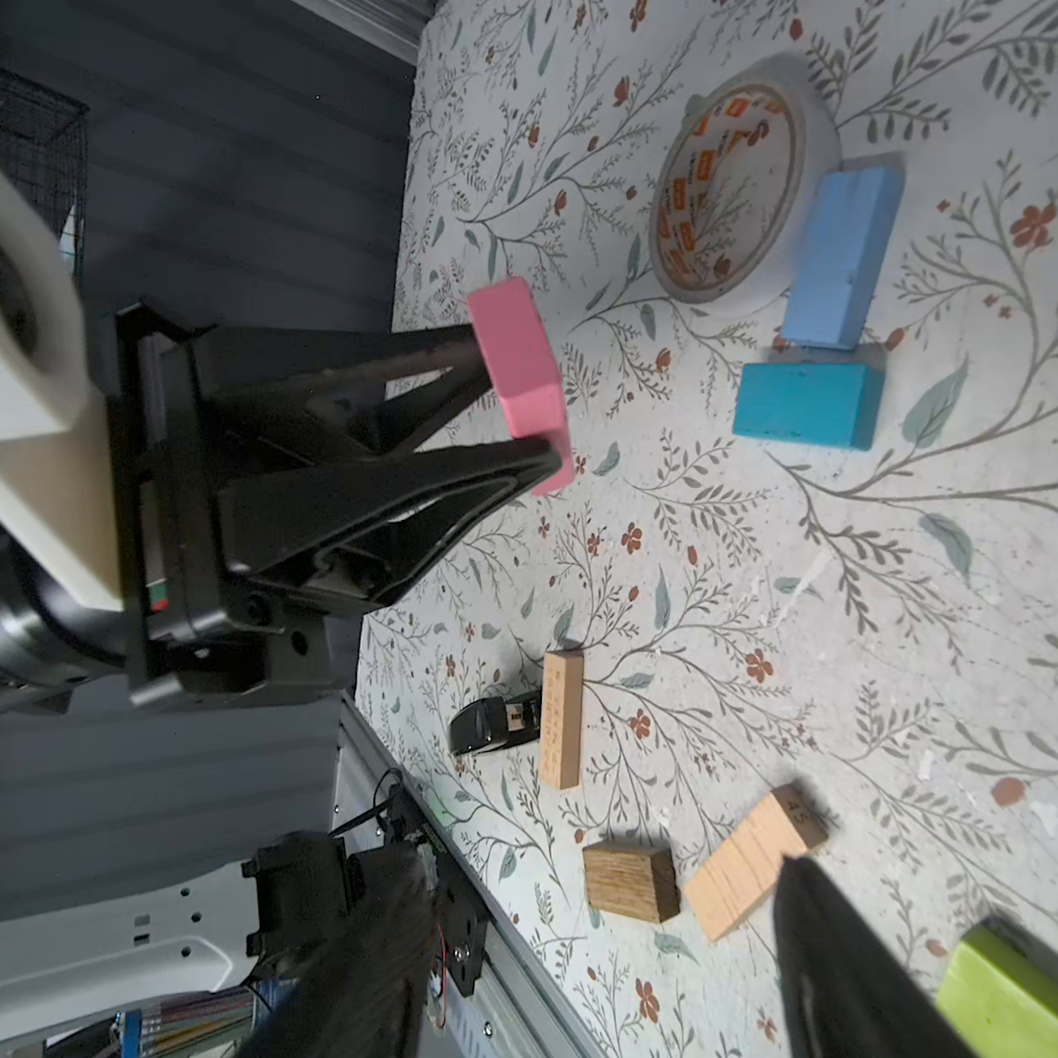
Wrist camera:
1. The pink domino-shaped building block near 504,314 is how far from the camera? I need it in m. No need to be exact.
The depth is 0.14 m.
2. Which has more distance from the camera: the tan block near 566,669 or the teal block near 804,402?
It's the tan block.
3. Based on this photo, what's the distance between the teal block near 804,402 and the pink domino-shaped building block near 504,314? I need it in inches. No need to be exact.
Estimated: 6 in.
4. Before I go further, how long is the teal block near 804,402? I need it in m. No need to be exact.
Around 0.06 m long.
